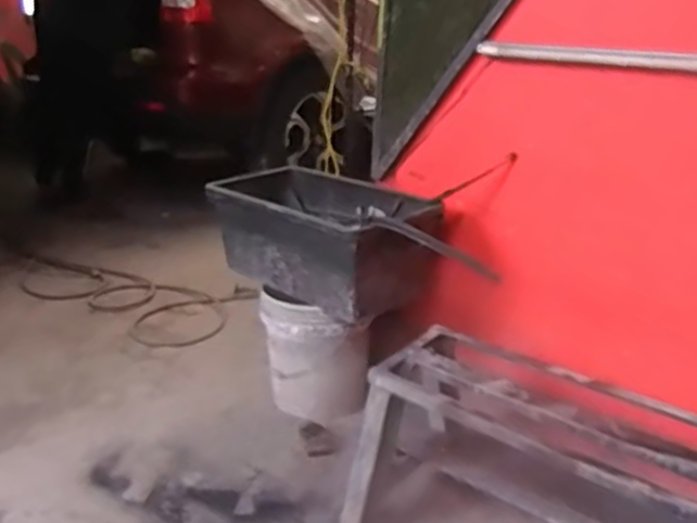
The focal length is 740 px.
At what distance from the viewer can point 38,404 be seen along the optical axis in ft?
5.861

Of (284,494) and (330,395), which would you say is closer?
(284,494)

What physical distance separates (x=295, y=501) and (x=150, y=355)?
2.441ft

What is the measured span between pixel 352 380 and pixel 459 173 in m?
0.562

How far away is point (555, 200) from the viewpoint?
1.617 meters

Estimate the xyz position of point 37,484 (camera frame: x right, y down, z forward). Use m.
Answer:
(-0.642, 0.458, 1.514)

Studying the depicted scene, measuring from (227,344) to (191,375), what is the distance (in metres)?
0.191

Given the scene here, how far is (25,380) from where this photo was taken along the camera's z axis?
6.180 feet

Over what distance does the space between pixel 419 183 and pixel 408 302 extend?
290mm

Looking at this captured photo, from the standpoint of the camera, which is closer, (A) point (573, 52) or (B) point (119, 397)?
(A) point (573, 52)

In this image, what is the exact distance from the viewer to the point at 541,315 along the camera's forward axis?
1.668m

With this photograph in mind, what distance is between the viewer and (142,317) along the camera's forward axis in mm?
2317

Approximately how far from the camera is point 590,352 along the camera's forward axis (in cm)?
160.6

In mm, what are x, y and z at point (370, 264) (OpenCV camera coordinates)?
(46, 4, 1575)

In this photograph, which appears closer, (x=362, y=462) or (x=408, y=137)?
(x=362, y=462)

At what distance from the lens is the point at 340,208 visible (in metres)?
1.949

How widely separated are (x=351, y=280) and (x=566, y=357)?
1.660 feet

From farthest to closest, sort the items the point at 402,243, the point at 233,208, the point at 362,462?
the point at 233,208, the point at 402,243, the point at 362,462

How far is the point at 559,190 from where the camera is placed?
161.0 centimetres

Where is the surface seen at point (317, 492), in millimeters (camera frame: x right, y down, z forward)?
(-67, 485, 1568)

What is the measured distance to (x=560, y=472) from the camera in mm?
1305

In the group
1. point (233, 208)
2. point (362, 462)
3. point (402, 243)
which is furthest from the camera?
point (233, 208)

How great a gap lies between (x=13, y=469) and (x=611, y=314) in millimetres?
1312
